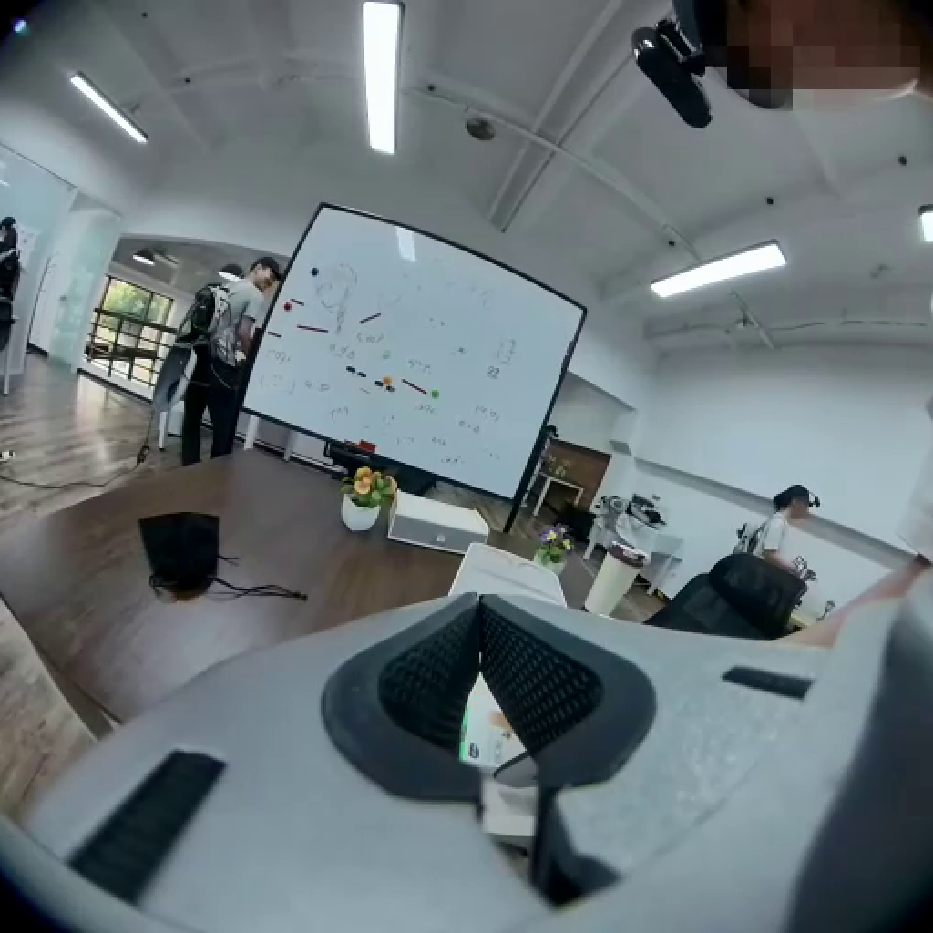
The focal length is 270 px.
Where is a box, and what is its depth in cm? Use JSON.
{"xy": [425, 523], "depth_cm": 63.1}
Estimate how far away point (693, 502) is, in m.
2.61
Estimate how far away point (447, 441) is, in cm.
103.5
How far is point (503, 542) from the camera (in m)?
0.82
